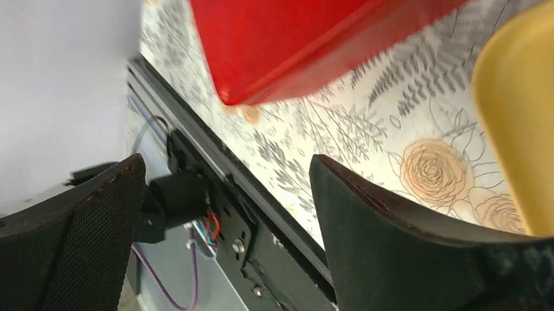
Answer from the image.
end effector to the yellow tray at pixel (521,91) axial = 0.030 m.
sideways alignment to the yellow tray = 0.133 m to the right.
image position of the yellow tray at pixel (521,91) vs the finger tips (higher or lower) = Higher.
